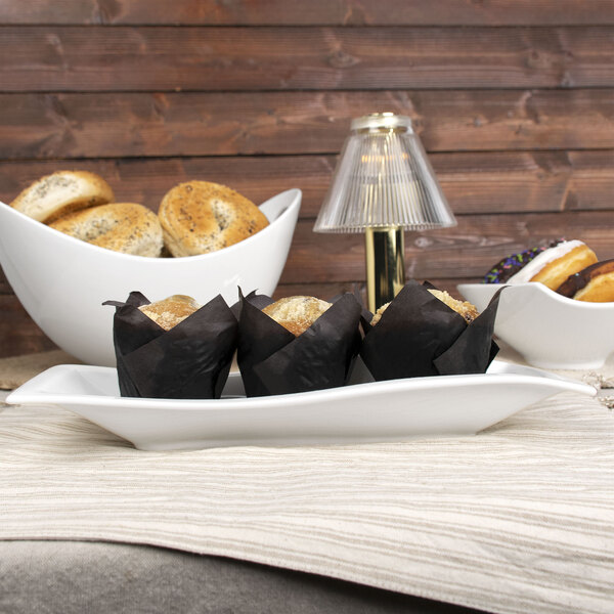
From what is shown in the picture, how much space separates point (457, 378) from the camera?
1.44 ft

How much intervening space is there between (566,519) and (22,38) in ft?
4.26

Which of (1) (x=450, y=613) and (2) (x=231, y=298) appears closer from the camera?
(1) (x=450, y=613)

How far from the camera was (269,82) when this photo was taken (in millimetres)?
1320

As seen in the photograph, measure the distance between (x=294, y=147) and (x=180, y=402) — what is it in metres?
0.98

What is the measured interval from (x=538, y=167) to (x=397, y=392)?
3.66ft

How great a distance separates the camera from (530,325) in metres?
0.83

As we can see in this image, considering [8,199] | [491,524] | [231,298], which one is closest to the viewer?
[491,524]

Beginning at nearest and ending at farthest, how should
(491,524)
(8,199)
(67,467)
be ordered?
(491,524), (67,467), (8,199)

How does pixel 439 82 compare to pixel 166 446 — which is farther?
pixel 439 82

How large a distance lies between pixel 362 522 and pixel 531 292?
1.75 ft

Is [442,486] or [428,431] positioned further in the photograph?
[428,431]

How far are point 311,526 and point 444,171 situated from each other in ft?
3.75

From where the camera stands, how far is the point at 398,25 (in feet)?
4.37

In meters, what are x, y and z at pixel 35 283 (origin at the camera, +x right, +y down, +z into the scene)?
(-0.33, -0.03, 0.80)

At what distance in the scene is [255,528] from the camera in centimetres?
34

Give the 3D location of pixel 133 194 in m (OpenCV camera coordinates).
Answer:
(-0.35, -0.22, 1.31)

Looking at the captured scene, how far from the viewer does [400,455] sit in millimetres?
438

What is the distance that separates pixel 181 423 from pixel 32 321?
0.99 m

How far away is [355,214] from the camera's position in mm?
1013

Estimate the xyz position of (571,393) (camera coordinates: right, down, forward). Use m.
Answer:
(0.25, 0.08, 0.61)

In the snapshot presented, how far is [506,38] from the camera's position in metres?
1.37

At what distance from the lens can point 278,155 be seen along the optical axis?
1345 millimetres
